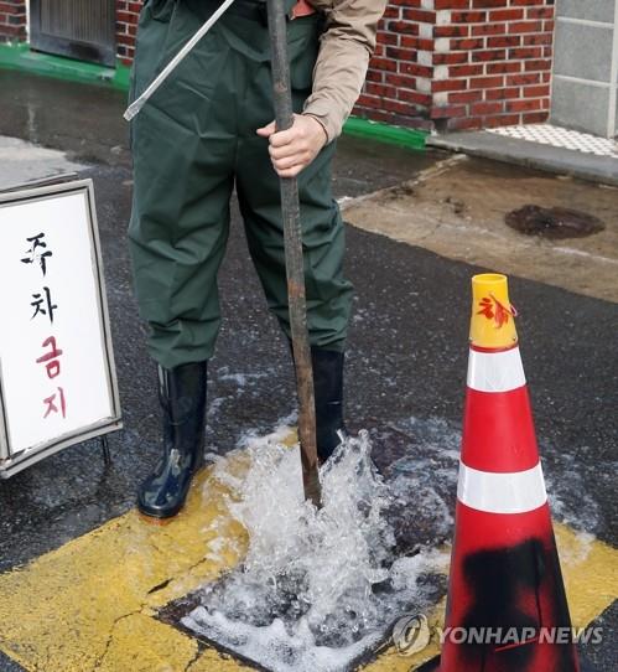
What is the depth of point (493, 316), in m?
2.594
